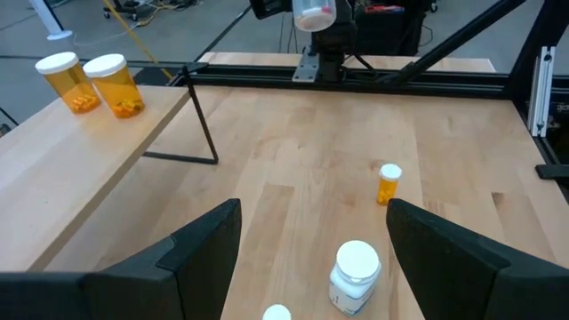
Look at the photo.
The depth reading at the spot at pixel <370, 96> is 604 mm.
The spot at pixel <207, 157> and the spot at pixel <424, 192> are 357 mm apart.
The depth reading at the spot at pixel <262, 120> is 576 mm.
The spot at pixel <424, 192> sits 416 mm from the camera.
